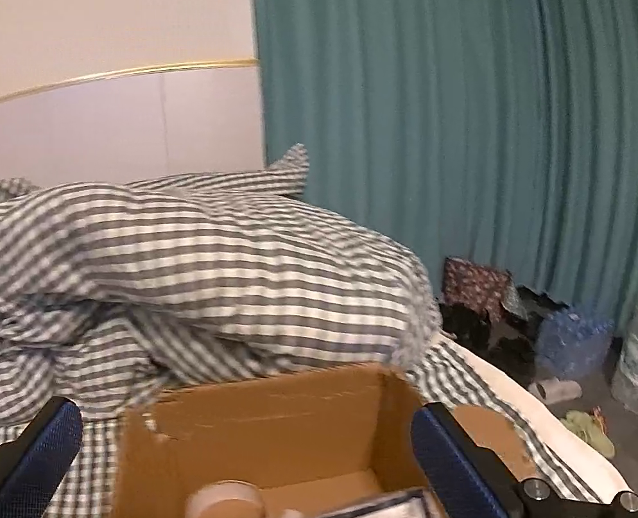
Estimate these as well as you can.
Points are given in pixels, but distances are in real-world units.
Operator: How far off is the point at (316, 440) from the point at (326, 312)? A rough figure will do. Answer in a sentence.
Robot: As the crow flies, the point at (326, 312) to the point at (316, 440) is 5 inches.
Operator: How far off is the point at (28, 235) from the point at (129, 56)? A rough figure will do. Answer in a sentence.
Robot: As the crow flies, the point at (129, 56) to the point at (28, 235) is 39 inches.
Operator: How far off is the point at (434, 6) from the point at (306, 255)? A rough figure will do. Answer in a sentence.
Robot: As the crow flies, the point at (306, 255) to the point at (434, 6) is 66 inches.
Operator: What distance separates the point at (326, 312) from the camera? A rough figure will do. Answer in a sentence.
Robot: Looking through the camera, the point at (326, 312) is about 14 inches away.
